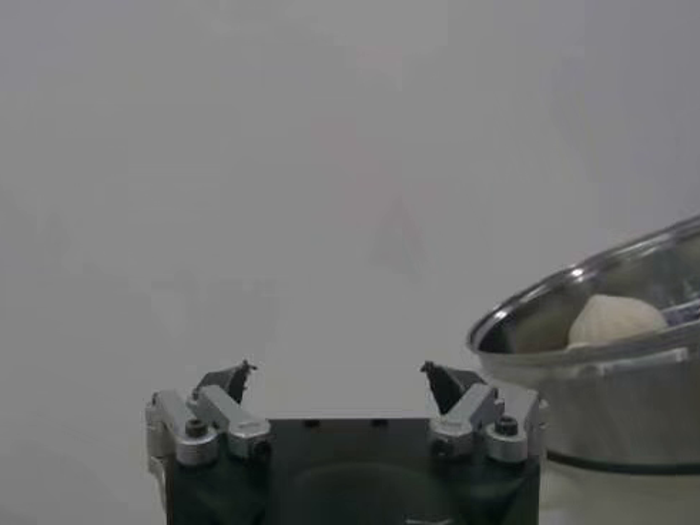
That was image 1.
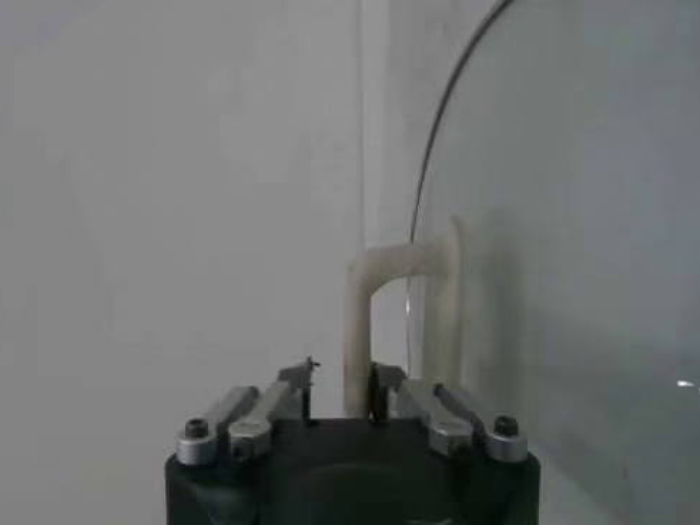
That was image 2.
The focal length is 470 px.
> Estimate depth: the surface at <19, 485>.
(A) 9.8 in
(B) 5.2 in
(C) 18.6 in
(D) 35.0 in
C
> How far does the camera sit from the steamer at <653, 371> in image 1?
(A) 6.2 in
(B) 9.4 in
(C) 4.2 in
B
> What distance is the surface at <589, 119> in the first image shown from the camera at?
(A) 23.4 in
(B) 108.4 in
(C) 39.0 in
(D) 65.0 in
A
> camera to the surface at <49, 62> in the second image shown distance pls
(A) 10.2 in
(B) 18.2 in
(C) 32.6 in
B
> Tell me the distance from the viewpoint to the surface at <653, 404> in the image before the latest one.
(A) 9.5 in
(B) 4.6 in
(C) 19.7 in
A
